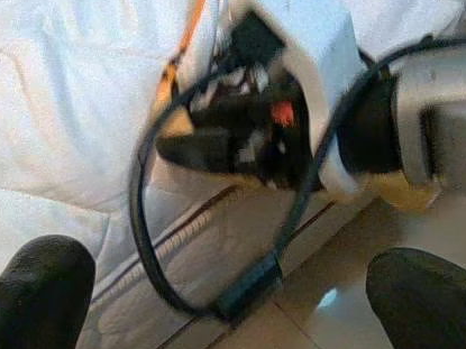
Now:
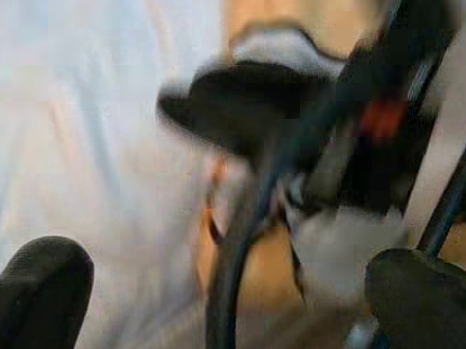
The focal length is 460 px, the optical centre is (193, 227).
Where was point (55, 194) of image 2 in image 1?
[24, 140]
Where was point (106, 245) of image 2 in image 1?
[72, 186]
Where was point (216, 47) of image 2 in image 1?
[173, 1]
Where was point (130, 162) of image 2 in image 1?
[94, 109]
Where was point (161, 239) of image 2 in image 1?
[124, 181]
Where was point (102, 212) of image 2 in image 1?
[68, 156]
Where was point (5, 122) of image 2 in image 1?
out of view
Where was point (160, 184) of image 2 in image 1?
[121, 130]
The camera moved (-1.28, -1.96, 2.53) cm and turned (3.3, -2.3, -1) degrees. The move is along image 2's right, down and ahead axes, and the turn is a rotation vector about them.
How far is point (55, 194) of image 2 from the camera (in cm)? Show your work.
Match in image 1: (24, 140)
Lens distortion: small
Without the rotation = (24, 140) rotated by (-3.3, 2.3, 1) degrees = (47, 165)
Shift in y = 165 − 194 = -29 px
Pixels from centre = 165 − 227 = -62 px
Depth = (focal length × move down − pixels from centre × move ahead) / shift = (460 × (-1.96) − (-62) × 2.53) / (-29) = (-901.6 − (-156.86)) / (-29) = -744.74 / (-29) = 25.7 cm
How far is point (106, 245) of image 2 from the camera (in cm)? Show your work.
Match in image 1: (72, 186)
Lens distortion: small
Without the rotation = (72, 186) rotated by (-3.3, 2.3, 1) degrees = (92, 211)
Shift in y = 211 − 245 = -34 px
Pixels from centre = 211 − 227 = -16 px
Depth = (focal length × move down − pixels from centre × move ahead) / shift = (460 × (-1.96) − (-16) × 2.53) / (-34) = (-901.6 − (-40.48)) / (-34) = -861.12 / (-34) = 25.3 cm
